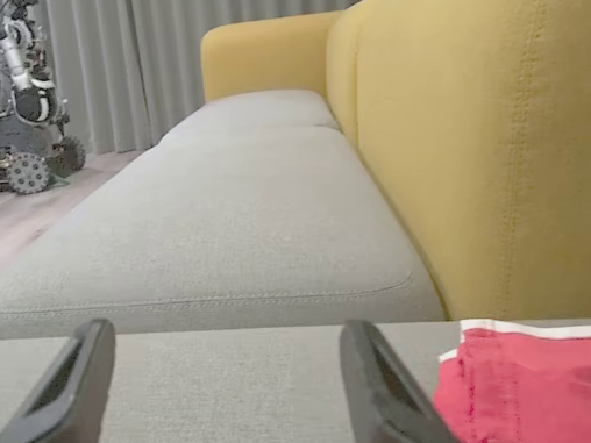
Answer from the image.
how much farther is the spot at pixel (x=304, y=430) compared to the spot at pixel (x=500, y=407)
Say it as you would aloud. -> four centimetres
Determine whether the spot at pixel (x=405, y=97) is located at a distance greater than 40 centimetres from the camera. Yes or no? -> yes
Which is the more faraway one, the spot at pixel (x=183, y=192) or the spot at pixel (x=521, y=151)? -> the spot at pixel (x=183, y=192)
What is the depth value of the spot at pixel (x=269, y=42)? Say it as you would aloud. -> two hundred seventy-six centimetres
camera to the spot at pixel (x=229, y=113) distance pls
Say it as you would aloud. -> two hundred twelve centimetres
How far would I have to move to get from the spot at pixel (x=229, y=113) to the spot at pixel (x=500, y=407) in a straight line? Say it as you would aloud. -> one hundred ninety-five centimetres
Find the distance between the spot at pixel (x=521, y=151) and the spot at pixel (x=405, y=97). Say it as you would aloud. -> thirty-nine centimetres
